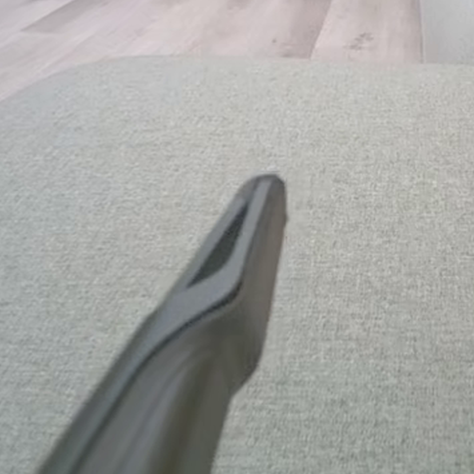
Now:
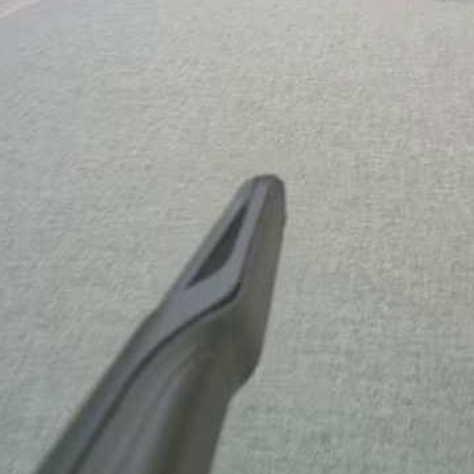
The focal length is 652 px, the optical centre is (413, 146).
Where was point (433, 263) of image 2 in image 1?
[424, 270]
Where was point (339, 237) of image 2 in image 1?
[345, 253]
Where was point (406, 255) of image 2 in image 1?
[401, 265]
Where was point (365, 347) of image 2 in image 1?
[371, 335]
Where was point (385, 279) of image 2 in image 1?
[385, 284]
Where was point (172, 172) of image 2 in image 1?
[199, 207]
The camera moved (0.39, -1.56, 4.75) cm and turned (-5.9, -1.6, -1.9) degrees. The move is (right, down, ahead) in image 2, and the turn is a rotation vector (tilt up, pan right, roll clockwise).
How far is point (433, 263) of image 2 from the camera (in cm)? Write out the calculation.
Match in image 1: (424, 270)
Lens distortion: small
Without the rotation = (424, 270) rotated by (5.9, 1.6, 1.9) degrees = (439, 202)
Shift in y = 202 - 263 = -61 px
Pixels from centre = 202 - 146 = 56 px
Depth = (focal length × move down - pixels from centre × move ahead) / shift = (652 × (-1.56) - 56 × 4.75) / (-61) = (-1017.12 - 266) / (-61) = -1283.12 / (-61) = 21.0 cm
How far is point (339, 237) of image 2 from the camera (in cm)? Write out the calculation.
Match in image 1: (345, 253)
Lens distortion: small
Without the rotation = (345, 253) rotated by (5.9, 1.6, 1.9) degrees = (362, 183)
Shift in y = 183 - 237 = -54 px
Pixels from centre = 183 - 146 = 37 px
Depth = (focal length × move down - pixels from centre × move ahead) / shift = (652 × (-1.56) - 37 × 4.75) / (-54) = (-1017.12 - 175.75) / (-54) = -1192.87 / (-54) = 22.1 cm
